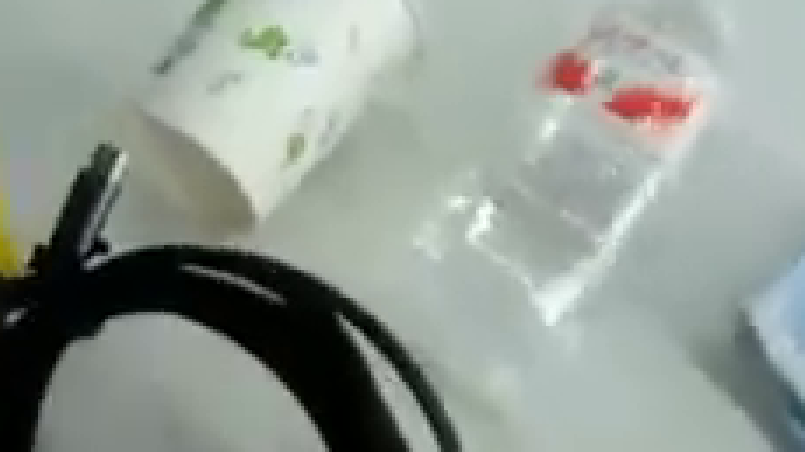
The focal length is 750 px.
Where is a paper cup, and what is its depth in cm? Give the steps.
Location: (306, 29)
Opposite edges: (195, 19), (345, 134)
Size in pixels = √((345 − 195)² + (134 − 19)²) = 189 px
Actual size ≈ 5.6 cm
Depth = focal length × actual size ÷ size in pixels = 750 × 5.6 ÷ 189 = 22.2 cm
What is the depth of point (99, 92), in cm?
28.0
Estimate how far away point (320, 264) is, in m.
0.227
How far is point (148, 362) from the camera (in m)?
0.205
